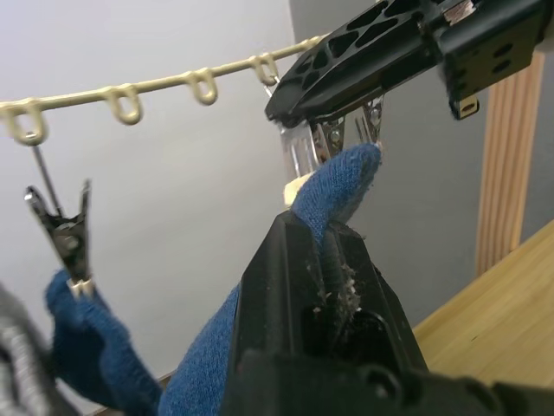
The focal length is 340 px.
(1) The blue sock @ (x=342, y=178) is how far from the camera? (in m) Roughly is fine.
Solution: Roughly 0.09 meters.
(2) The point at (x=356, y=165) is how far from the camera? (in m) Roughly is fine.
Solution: Roughly 0.10 meters.
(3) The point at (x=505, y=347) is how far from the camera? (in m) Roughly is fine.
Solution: Roughly 0.31 meters.
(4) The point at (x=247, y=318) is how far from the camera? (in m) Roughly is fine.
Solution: Roughly 0.06 meters.
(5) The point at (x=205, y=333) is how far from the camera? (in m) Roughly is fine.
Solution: Roughly 0.09 meters.
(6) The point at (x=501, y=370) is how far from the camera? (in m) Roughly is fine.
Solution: Roughly 0.29 meters.
